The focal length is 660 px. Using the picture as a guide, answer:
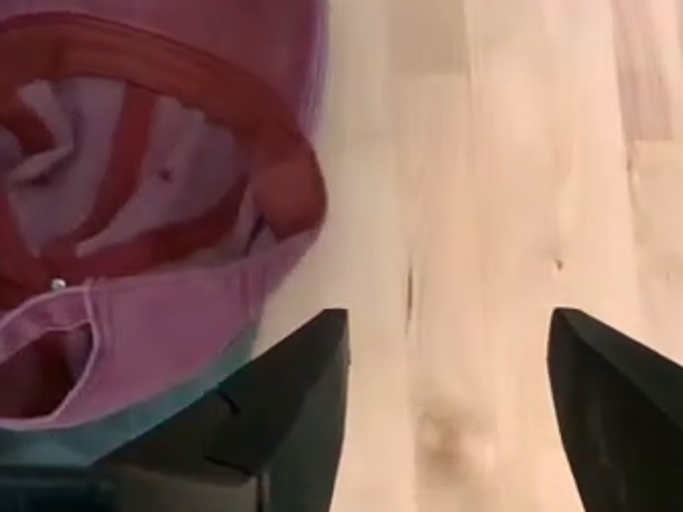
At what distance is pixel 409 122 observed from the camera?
0.369m

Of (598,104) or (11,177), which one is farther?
(598,104)

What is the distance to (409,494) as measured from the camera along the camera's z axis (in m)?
0.354

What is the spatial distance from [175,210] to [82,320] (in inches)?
2.53

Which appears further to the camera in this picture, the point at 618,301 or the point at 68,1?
the point at 618,301

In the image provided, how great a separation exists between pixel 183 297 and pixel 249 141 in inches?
3.73

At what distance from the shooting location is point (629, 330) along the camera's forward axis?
382 millimetres

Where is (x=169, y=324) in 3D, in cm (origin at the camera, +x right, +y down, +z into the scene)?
(-6.7, 2.6, 26.3)

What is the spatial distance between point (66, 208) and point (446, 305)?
19.9cm

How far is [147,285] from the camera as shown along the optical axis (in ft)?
0.825

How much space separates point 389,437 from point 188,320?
0.472 feet

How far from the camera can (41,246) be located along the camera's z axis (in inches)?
11.19

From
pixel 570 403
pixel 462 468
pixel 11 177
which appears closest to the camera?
pixel 570 403

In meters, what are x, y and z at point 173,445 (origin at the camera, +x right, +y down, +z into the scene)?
(-0.016, 0.018, 0.066)

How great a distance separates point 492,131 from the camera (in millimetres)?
377

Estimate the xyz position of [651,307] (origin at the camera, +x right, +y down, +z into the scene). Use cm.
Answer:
(18.5, 3.1, 38.5)

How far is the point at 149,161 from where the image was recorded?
0.315m

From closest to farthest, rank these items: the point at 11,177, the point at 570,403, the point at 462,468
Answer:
1. the point at 570,403
2. the point at 11,177
3. the point at 462,468

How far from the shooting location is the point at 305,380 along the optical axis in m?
0.090

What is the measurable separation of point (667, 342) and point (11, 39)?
1.246 feet

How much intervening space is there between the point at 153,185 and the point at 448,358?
0.180 metres

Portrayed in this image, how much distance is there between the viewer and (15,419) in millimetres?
266
